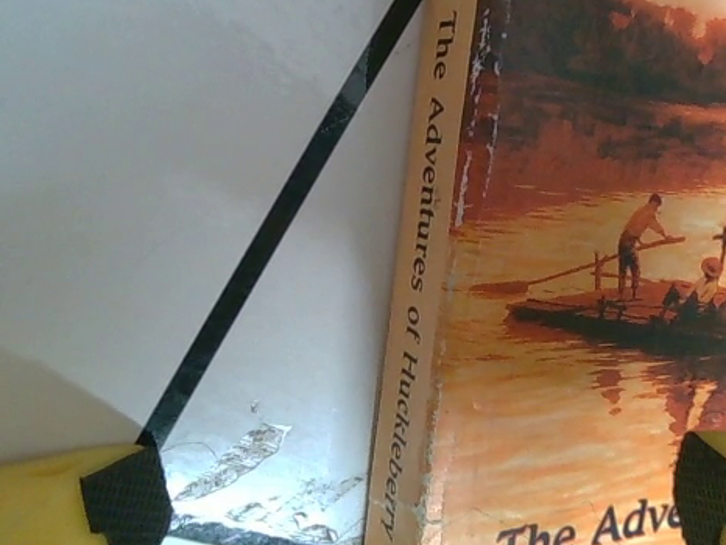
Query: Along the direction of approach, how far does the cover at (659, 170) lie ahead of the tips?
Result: 2.3 cm
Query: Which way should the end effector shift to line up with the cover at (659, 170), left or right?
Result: right
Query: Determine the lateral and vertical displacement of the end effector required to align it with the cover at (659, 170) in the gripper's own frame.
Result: right: 3.9 cm; up: 3.8 cm
